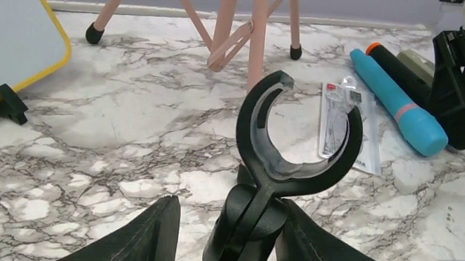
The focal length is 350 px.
Are my fingertips within 0.83 inches of the black mic holder at pixel (276, 183)? Return a boolean.

false

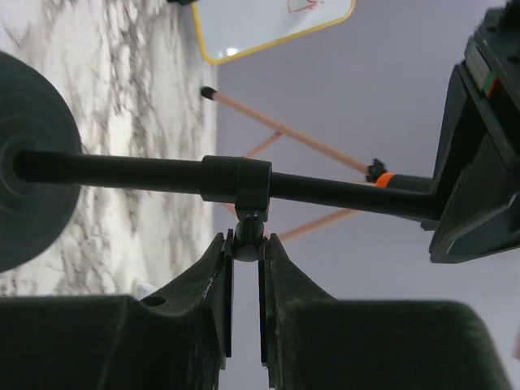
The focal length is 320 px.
Are my fingertips within 4 inches of the black mic holder at pixel (146, 173)? Return a boolean.

true

